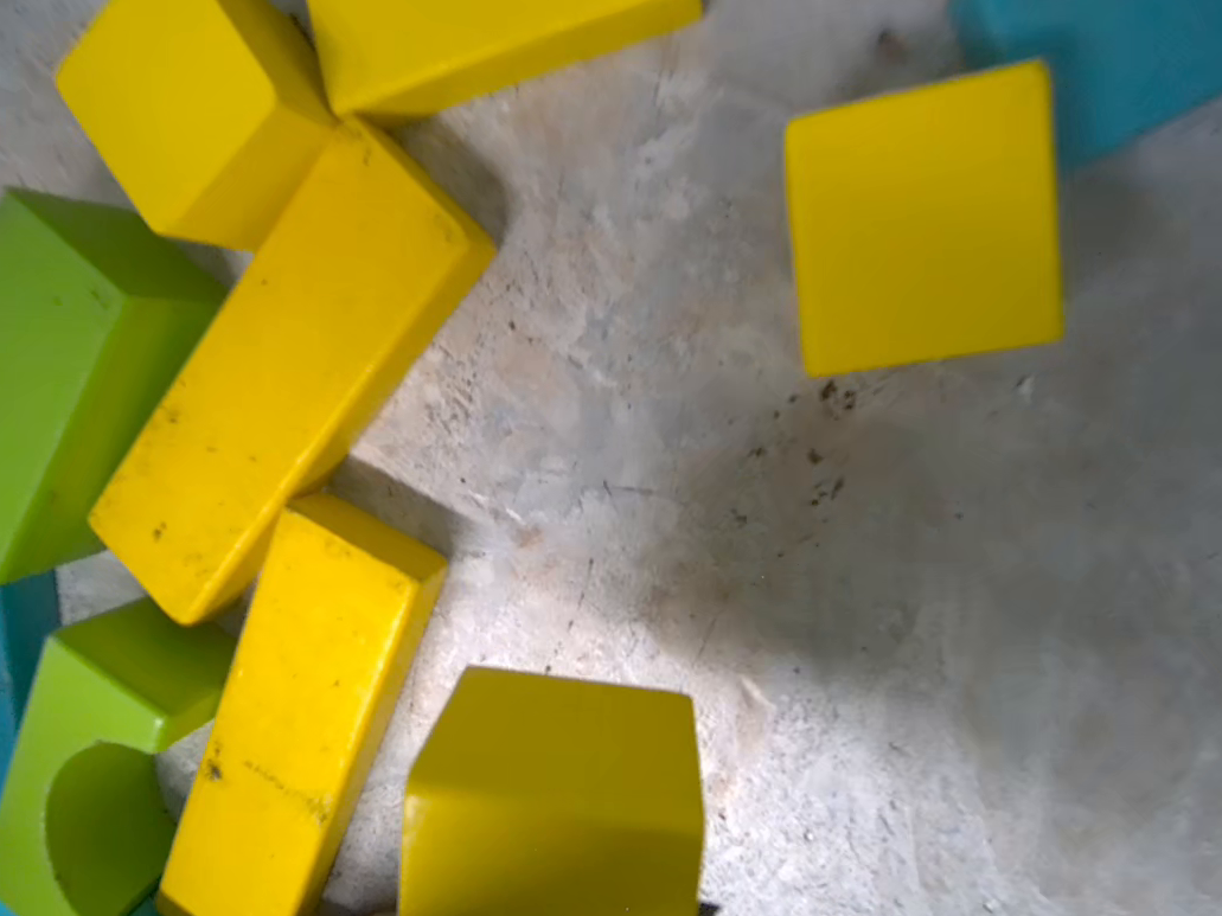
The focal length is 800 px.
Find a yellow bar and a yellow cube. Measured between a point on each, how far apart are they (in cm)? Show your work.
Yellow bar: at (346, 595), depth ≈ 14.5 cm
Yellow cube: at (189, 77), depth ≈ 12.5 cm
Difference across the image ≈ 8.0 cm
Depth difference = 14.5 − 12.5 = 2.0 cm
Distance = √(difference across the image² + depth difference²) = √(8.0² + 2.0²) = 8.2 cm
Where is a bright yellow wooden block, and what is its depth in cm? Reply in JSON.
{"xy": [923, 205], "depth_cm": 10.2}
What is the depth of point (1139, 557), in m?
0.127
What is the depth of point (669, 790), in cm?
8.3
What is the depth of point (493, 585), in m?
0.155
